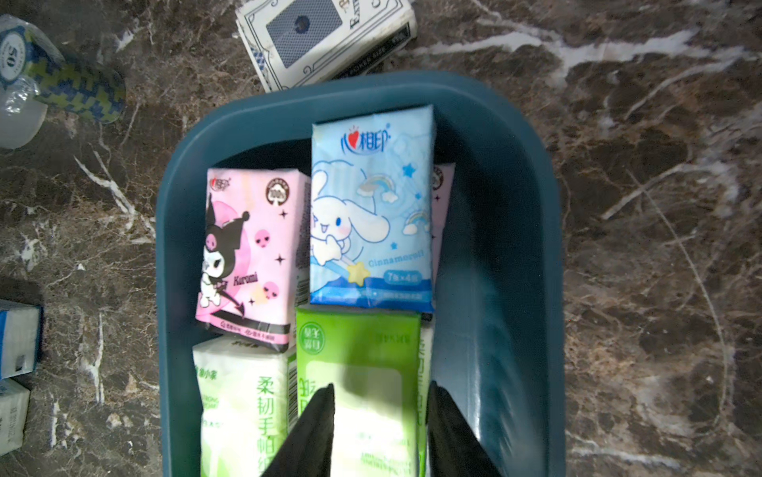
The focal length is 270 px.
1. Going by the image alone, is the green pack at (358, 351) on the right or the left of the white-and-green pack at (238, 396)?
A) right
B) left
A
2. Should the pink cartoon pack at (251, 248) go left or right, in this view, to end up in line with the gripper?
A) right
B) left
A
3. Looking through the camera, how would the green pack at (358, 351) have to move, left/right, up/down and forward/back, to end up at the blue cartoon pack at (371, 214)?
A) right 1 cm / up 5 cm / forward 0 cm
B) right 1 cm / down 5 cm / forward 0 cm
A
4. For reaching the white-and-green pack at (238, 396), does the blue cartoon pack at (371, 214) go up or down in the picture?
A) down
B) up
A
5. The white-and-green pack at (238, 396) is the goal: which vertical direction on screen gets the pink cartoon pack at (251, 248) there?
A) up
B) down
B
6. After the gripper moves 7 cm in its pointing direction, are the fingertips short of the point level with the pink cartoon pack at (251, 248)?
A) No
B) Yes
A
